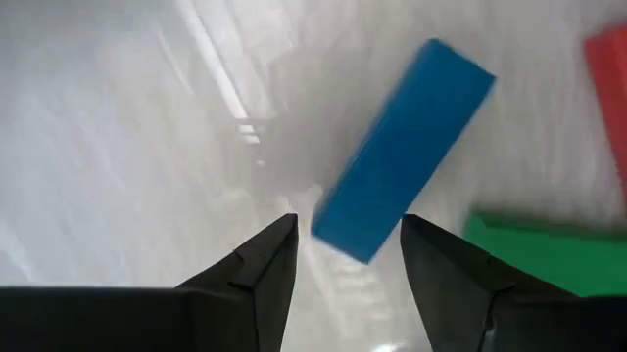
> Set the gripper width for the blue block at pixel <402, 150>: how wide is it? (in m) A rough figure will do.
0.03 m
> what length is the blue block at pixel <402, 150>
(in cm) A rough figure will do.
9 cm
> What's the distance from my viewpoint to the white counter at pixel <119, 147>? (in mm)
143 mm
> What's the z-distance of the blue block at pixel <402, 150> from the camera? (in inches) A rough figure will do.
5 in
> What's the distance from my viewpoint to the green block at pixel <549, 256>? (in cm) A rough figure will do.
14 cm
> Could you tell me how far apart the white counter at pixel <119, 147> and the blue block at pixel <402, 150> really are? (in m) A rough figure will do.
0.12 m
